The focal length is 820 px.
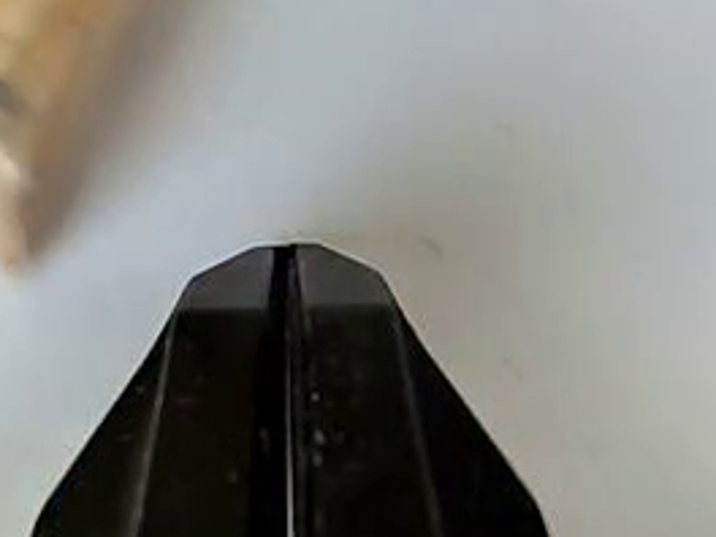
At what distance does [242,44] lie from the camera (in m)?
0.114

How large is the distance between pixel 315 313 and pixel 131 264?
3.2 centimetres

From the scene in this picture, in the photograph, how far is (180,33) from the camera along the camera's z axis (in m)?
0.110

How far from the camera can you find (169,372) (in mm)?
69

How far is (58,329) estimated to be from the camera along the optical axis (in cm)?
9.1

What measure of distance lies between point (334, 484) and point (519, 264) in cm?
6.3

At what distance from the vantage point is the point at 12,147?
75 mm

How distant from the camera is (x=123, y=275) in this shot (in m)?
0.096

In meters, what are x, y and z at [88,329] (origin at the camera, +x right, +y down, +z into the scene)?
(-0.031, 0.007, 0.093)

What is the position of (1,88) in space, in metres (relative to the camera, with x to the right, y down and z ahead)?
(-0.034, -0.017, 0.075)

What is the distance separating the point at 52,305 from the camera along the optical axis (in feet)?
0.301

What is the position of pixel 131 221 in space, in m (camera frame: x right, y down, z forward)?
(-0.028, -0.006, 0.098)

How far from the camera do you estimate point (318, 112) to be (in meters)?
0.114

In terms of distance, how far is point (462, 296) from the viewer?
11.2cm
